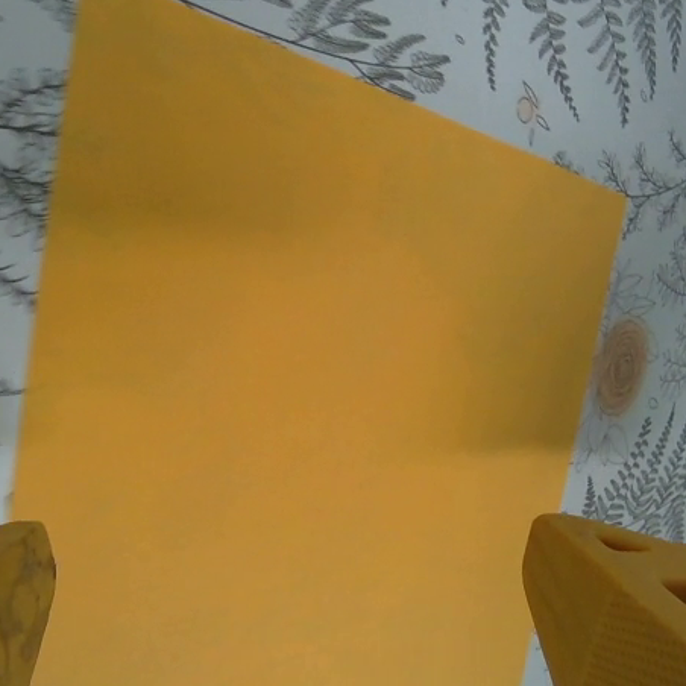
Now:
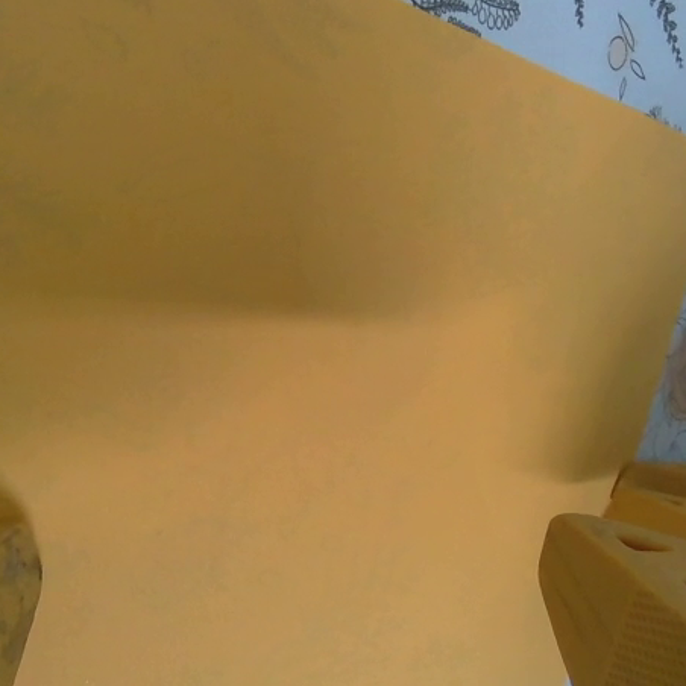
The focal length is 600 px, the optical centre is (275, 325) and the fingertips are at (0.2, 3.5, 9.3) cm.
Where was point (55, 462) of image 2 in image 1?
[103, 416]
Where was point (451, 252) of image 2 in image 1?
[401, 263]
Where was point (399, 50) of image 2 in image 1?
[353, 109]
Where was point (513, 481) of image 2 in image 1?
[465, 460]
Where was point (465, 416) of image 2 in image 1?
[420, 399]
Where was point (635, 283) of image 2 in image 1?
[557, 293]
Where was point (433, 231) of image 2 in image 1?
[385, 246]
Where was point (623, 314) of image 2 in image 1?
[549, 319]
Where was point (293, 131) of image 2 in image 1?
[275, 166]
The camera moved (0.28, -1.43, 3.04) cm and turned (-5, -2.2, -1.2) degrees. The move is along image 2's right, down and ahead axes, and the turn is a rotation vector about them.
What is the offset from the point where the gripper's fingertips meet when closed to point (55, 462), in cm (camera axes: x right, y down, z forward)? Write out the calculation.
Match in image 1: (103, 416)
Lens distortion: small
Corrected for the turn = (103, 416) rotated by (5, 2.2, 1.2) degrees = (128, 359)
Disparity in y = 359 - 462 = -103 px
Pixels from centre = 359 - 325 = 34 px
Depth = (focal length * move down - pixels from centre * move ahead) / disparity = (600 * (-1.43) - 34 * 3.04) / (-103) = (-858 - 103.36) / (-103) = -961.36 / (-103) = 9.3 cm
Right of the camera = (x - centre x) * depth / focal length = (55 - 275) * 9.3 / 600 = -3.4 cm
Down from the camera = (y - centre y) * depth / focal length = (462 - 325) * 9.3 / 600 = 2.1 cm
Offset = (right, down, depth) - fingertips = (-3.4, 2.1, 9.3) - (0.2, 3.5, 9.3) = (-3.6, -1.4, 0.0) cm
Between the fingers? maybe
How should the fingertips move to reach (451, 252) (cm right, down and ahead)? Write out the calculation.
Match in image 1: (401, 263)
Lens distortion: small
Corrected for the turn = (401, 263) rotated by (5, 2.2, 1.2) degrees = (429, 212)
Disparity in y = 212 - 252 = -40 px
Pixels from centre = 212 - 325 = -113 px
Depth = (focal length * move down - pixels from centre * move ahead) / disparity = (600 * (-1.43) - (-113) * 3.04) / (-40) = (-858 - (-343.52)) / (-40) = -514.48 / (-40) = 12.9 cm
Right of the camera = (x - centre x) * depth / focal length = (451 - 275) * 12.9 / 600 = 3.8 cm
Down from the camera = (y - centre y) * depth / focal length = (252 - 325) * 12.9 / 600 = -1.6 cm
Offset = (right, down, depth) - fingertips = (3.8, -1.6, 12.9) - (0.2, 3.5, 9.3) = (3.6, -5.1, 3.6) cm
Between the fingers? no
